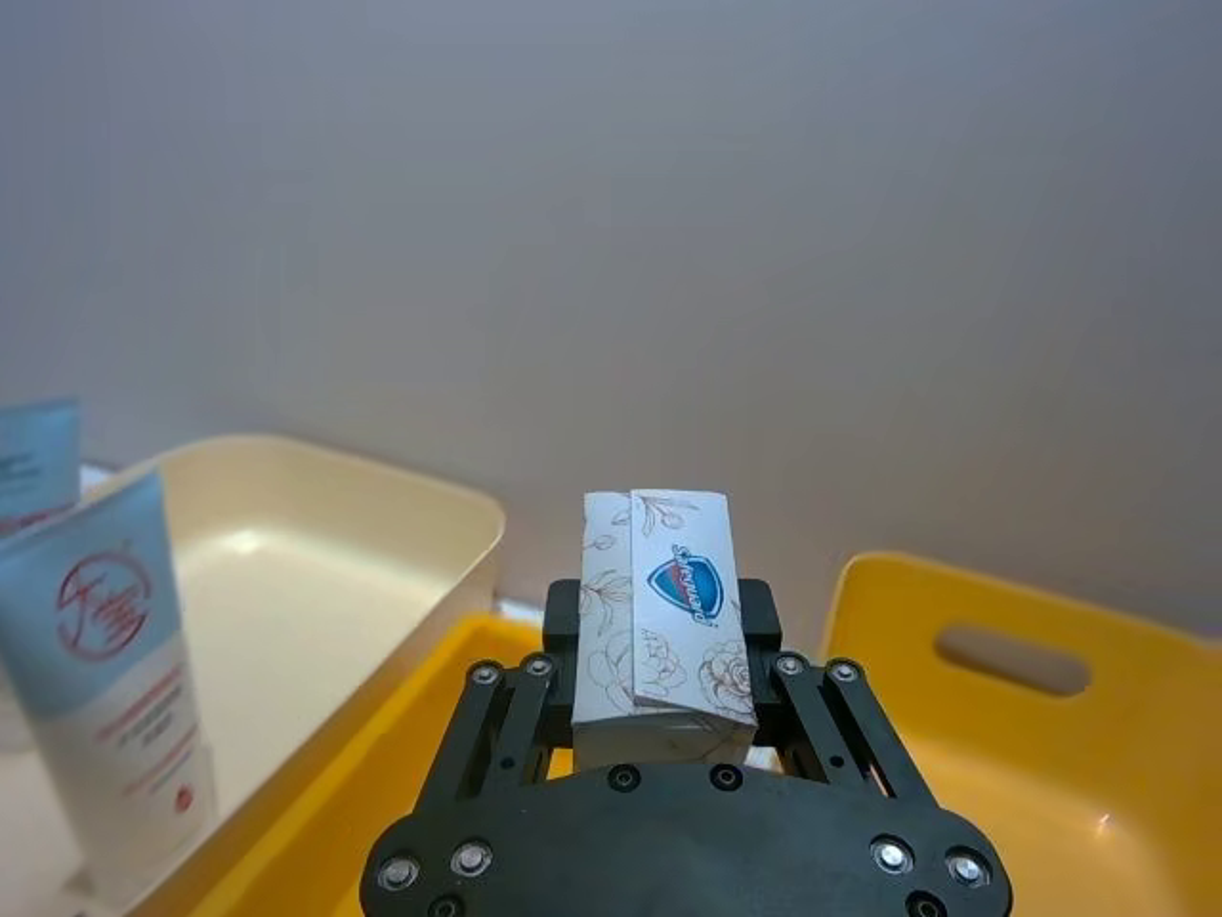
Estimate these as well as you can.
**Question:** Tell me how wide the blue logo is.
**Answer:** 14 mm

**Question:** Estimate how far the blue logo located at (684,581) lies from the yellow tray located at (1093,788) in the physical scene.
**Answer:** 390 mm

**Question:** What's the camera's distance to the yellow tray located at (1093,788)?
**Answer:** 413 mm

